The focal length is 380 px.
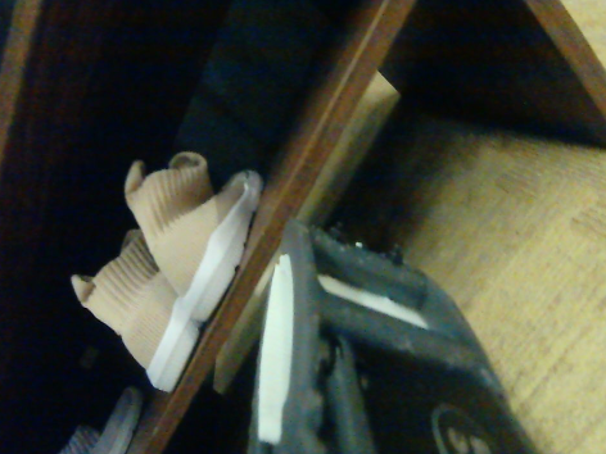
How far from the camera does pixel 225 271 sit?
20.3 cm

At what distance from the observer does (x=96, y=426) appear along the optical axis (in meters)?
0.375

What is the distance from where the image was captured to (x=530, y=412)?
178 millimetres

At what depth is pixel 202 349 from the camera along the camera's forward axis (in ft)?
0.692

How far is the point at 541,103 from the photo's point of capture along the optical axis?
0.197 meters

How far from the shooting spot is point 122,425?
0.360 meters

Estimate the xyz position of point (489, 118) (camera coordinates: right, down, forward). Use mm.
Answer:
(126, -74, 269)

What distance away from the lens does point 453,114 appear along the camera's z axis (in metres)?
0.306

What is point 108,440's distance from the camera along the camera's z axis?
35.6cm

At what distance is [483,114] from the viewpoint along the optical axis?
0.896ft
